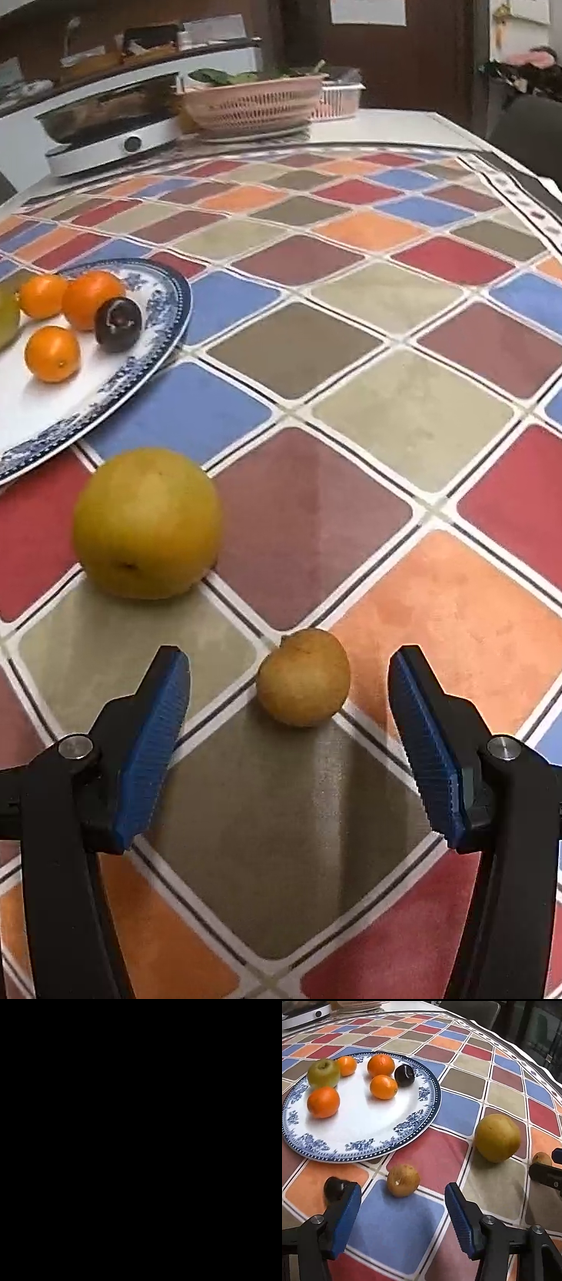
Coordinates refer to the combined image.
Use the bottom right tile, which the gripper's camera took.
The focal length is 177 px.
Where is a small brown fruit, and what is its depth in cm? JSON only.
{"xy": [403, 1180], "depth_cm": 13.4}
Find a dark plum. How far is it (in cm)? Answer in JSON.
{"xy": [334, 1188], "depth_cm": 12.9}
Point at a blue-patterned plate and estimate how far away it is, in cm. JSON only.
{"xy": [359, 1147], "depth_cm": 16.5}
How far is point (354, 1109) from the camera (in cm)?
20.8
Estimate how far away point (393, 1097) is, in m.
0.220
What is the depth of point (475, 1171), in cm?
16.2
